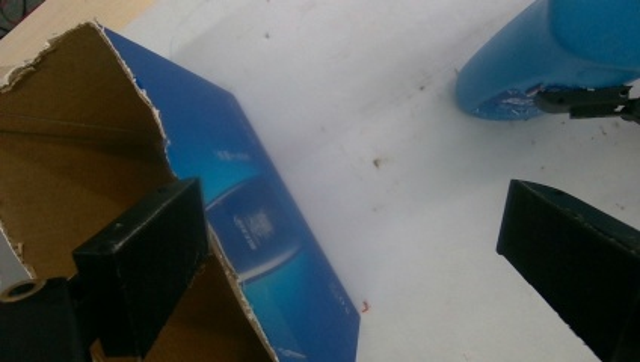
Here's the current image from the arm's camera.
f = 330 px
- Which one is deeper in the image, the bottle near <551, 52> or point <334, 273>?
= point <334, 273>
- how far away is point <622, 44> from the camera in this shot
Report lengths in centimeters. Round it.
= 12
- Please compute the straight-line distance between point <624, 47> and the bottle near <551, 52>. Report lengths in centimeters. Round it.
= 2
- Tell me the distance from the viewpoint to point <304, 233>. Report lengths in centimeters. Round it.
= 28
